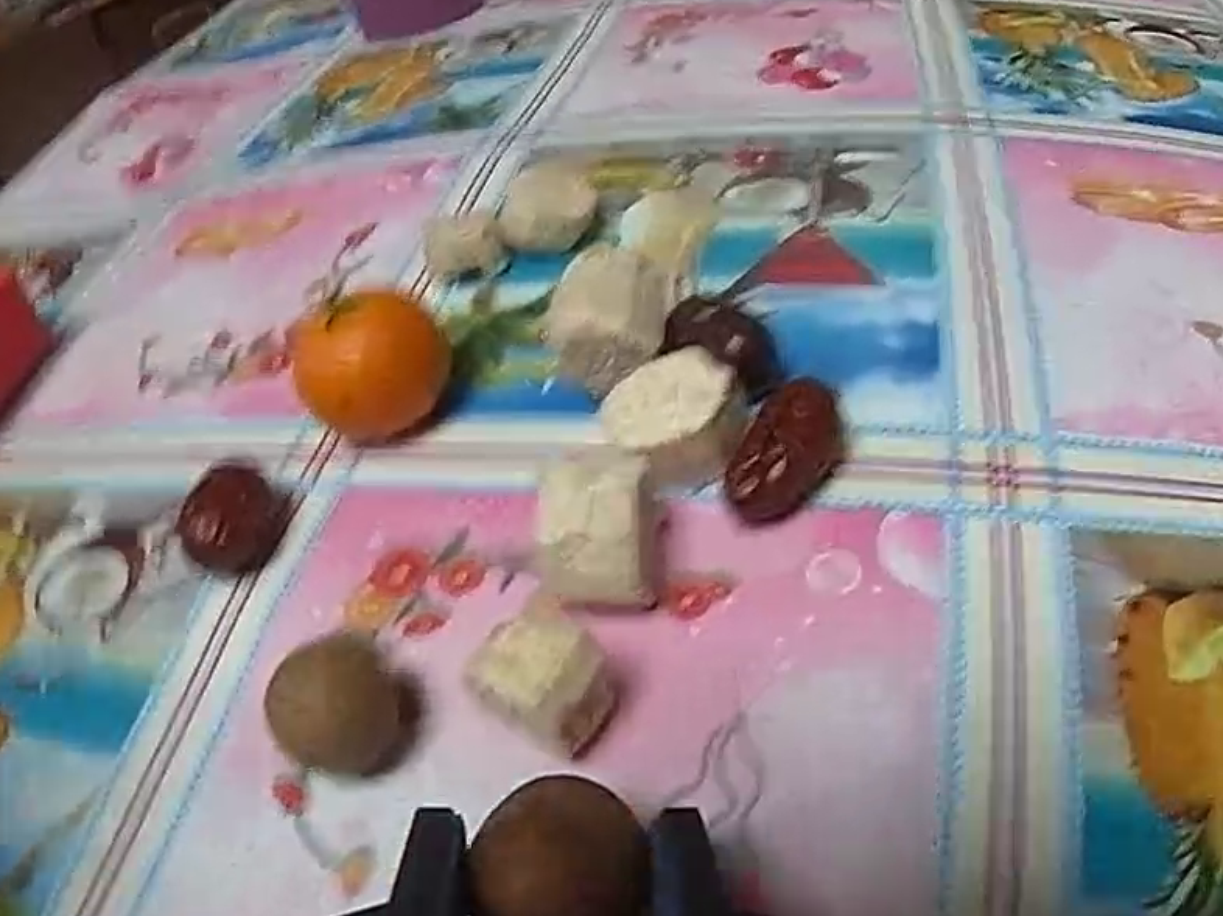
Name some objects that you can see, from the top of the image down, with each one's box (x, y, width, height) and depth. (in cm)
- beige cube: [498, 162, 101, 91], 23.5 cm
- beige cube: [618, 187, 99, 119], 24.0 cm
- beige cube: [423, 215, 86, 63], 23.9 cm
- beige cube: [543, 246, 128, 151], 18.7 cm
- dark red dried date: [663, 295, 117, 102], 18.4 cm
- beige cube: [597, 347, 151, 140], 17.2 cm
- dark red dried date: [724, 378, 121, 148], 16.5 cm
- beige cube: [535, 451, 123, 157], 15.3 cm
- dark red dried date: [177, 462, 111, 113], 18.9 cm
- beige cube: [464, 597, 154, 159], 13.9 cm

